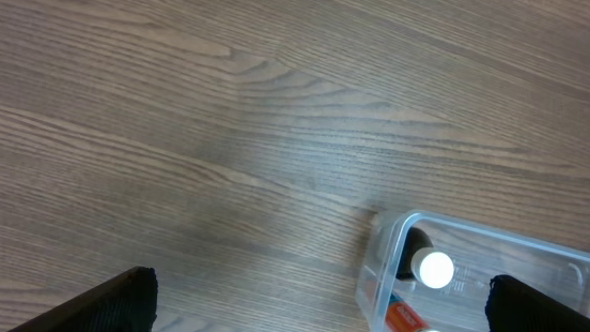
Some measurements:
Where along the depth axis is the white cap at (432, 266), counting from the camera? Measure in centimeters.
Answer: Somewhere near 28.0 centimeters.
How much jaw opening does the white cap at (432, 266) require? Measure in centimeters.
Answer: Roughly 3.6 centimeters.
